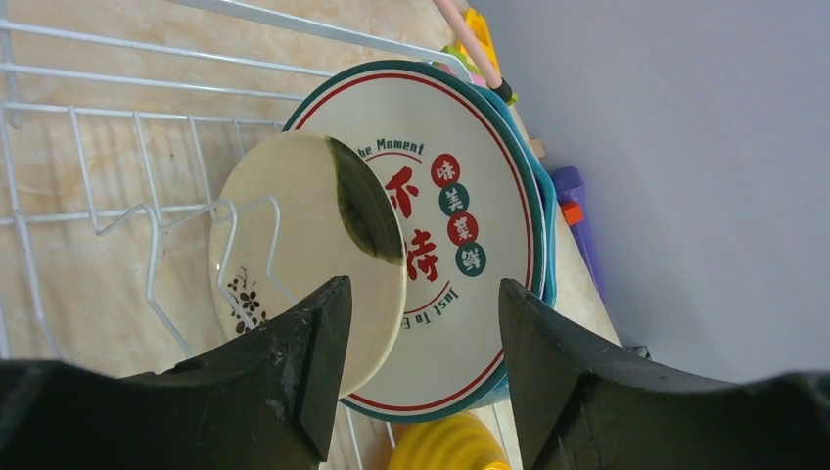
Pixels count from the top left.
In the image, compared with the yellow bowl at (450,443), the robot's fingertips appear higher.
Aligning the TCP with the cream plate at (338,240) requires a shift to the left.
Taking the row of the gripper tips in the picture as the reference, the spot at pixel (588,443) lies below it.
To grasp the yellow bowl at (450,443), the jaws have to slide right.
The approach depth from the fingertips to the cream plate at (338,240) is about 2.4 in.
